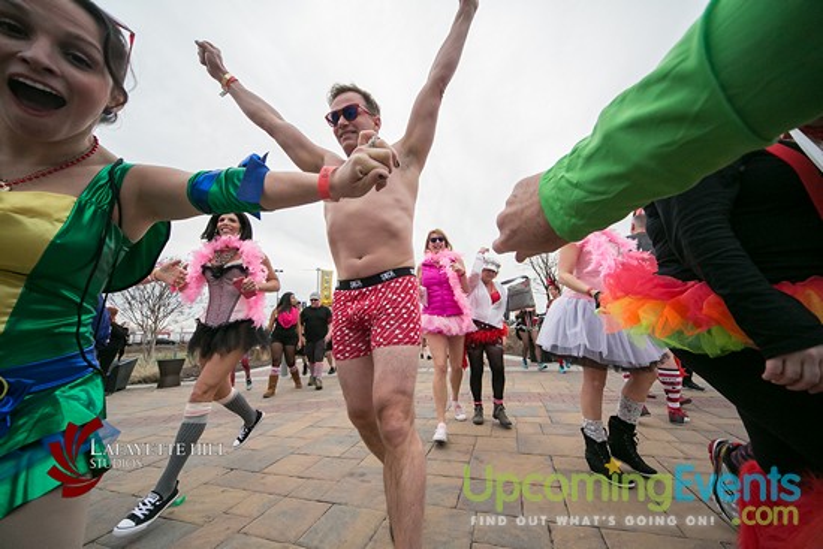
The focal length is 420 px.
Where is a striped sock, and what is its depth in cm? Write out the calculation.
Location: (183, 445)
Opposite edges: (162, 495), (202, 403)
Size in the image = sqrt((202 - 162)^2 + (495 - 403)^2) = 100 px
Actual size: about 36.5 cm
Distance = focal length * actual size / size in the image = 420 * 36.5 / 100 = 153.3 cm
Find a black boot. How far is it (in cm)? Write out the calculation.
Location: (627, 446)
Opposite edges: (609, 418), (645, 476)
Size in the image = sqrt((645 - 609)^2 + (476 - 418)^2) = 68 px
Actual size: about 26.5 cm
Distance = focal length * actual size / size in the image = 420 * 26.5 / 68 = 163.7 cm
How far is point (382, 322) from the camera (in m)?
1.185
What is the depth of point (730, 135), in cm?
54.3
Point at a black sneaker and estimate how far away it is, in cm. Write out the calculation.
Location: (144, 513)
Opposite edges: (114, 536), (177, 485)
Size in the image = sqrt((177 - 114)^2 + (536 - 485)^2) = 81 px
Actual size: about 25.2 cm
Distance = focal length * actual size / size in the image = 420 * 25.2 / 81 = 130.7 cm
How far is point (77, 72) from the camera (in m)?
0.821
